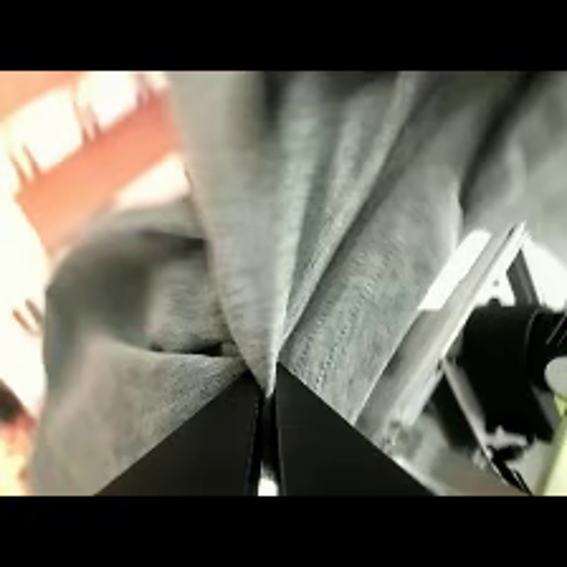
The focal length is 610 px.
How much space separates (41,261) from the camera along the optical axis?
1.183 ft

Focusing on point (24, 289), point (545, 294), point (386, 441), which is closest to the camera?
point (24, 289)

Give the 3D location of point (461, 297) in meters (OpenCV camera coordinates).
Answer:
(0.222, 0.005, 0.683)

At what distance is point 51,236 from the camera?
1.189 ft

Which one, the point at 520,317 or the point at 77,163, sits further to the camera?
the point at 520,317

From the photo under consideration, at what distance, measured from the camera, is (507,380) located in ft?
2.077

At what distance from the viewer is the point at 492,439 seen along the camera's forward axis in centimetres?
69.6

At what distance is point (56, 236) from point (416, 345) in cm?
40.4

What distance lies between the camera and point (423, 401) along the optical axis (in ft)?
2.010

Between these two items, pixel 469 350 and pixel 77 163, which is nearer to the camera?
pixel 77 163

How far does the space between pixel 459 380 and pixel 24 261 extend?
473mm

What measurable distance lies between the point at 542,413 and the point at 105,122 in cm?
51.4

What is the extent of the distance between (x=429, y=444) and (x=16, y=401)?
0.360 m

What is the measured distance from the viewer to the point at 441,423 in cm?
64.8

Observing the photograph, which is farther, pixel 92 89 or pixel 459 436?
pixel 459 436

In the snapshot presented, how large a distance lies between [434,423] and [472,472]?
0.136 meters

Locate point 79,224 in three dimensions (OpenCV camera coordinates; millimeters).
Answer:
(-113, -42, 372)

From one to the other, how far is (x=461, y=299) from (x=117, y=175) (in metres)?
0.439

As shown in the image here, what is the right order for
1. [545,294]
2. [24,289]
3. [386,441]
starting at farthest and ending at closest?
1. [545,294]
2. [386,441]
3. [24,289]

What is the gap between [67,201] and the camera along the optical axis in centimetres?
36.5

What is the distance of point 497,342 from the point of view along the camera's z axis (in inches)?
24.92

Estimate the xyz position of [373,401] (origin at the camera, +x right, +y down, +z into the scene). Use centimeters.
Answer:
(10.9, 10.9, 61.2)

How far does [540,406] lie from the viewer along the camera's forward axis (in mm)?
623
